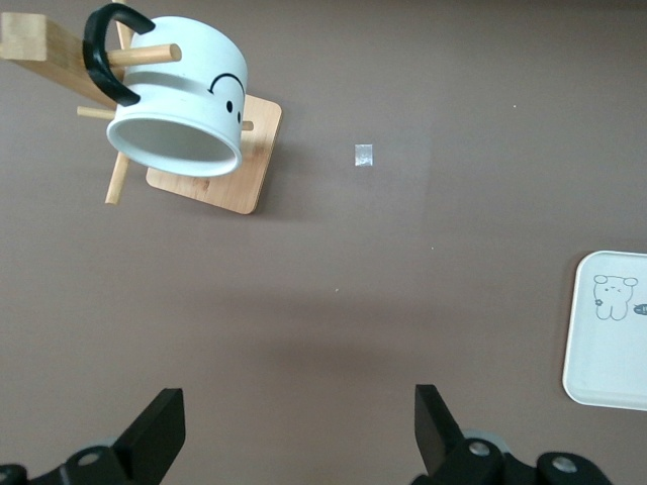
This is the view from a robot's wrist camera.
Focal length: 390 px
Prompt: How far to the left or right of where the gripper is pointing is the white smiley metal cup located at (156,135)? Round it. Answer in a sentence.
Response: The left-right offset of the white smiley metal cup with respect to the end effector is 13 cm to the left.

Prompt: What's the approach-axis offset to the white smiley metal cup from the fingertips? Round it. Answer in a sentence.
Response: Looking down the gripper's axis, the fingertips are behind the white smiley metal cup by 17 cm.

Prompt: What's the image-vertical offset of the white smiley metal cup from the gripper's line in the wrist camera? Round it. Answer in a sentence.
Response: For the arm to point straight at the white smiley metal cup, its up/down shift in the gripper's own frame is 14 cm up.

